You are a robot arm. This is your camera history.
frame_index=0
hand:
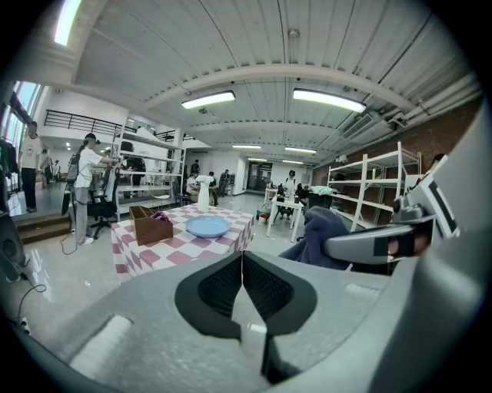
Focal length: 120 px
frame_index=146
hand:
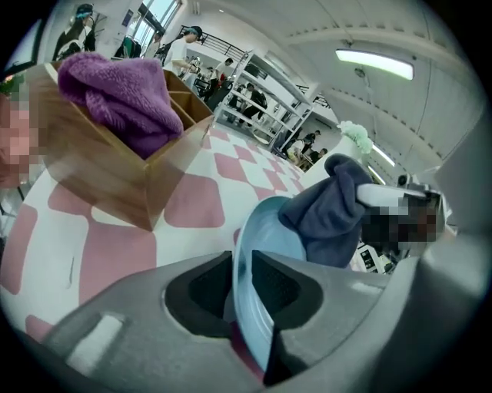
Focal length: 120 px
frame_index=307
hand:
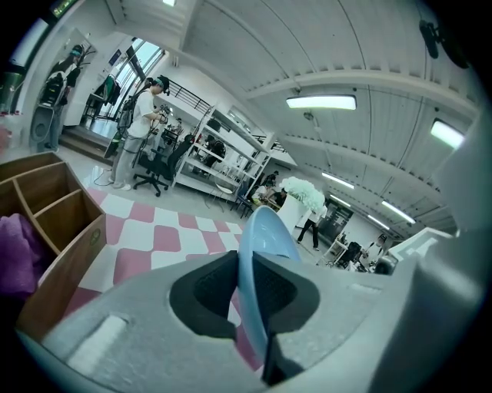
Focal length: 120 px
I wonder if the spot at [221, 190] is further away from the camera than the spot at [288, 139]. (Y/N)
N.
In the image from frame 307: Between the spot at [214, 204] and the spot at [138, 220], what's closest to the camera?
spot at [138, 220]
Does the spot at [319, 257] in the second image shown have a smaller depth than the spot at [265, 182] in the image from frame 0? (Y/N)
Y.
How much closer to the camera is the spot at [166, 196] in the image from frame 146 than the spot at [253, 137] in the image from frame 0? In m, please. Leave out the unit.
4.35
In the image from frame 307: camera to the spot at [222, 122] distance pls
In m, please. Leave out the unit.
2.52
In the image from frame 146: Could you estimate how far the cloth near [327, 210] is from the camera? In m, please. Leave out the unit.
0.13
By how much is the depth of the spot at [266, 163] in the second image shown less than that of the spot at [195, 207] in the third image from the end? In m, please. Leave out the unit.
0.66
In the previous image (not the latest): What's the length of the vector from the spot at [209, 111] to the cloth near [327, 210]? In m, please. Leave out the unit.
0.24
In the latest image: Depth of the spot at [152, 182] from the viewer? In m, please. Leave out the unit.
1.58
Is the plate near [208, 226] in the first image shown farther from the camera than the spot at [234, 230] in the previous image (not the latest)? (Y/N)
Y.
